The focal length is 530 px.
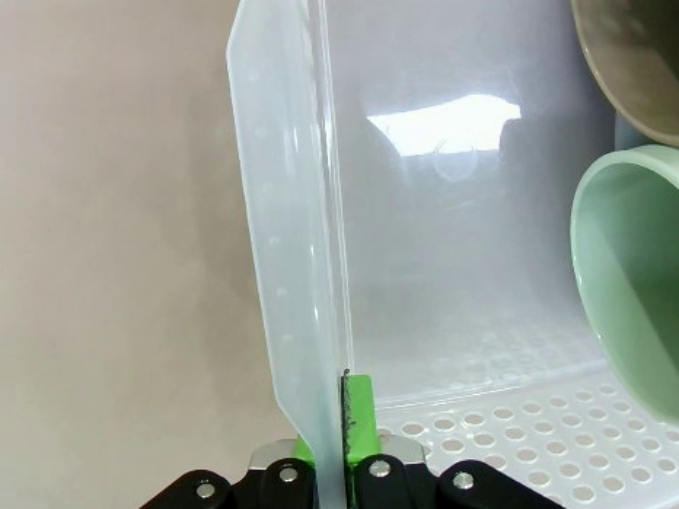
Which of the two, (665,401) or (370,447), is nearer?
(370,447)

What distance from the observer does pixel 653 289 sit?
0.17 m

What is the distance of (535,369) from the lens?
0.22 m

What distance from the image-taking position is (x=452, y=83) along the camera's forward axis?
6.73 inches

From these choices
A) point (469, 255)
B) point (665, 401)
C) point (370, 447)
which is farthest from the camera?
point (469, 255)

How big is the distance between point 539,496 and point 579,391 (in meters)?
0.14

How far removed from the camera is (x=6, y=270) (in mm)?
172

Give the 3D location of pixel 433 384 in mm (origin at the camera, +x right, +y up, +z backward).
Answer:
(39, -53, -211)

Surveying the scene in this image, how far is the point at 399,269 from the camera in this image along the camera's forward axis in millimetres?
191

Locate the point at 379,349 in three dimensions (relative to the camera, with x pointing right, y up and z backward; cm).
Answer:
(1.6, -3.7, -20.2)

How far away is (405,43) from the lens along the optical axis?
165 mm

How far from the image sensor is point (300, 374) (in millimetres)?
98

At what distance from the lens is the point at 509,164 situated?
0.603 ft

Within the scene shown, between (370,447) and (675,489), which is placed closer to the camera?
(370,447)

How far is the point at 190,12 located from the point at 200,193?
62 mm

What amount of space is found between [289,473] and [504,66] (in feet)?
0.48

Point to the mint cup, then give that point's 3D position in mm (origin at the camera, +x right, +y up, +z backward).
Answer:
[669, 288], at (120, -12, -166)

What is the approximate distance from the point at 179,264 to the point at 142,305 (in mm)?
22
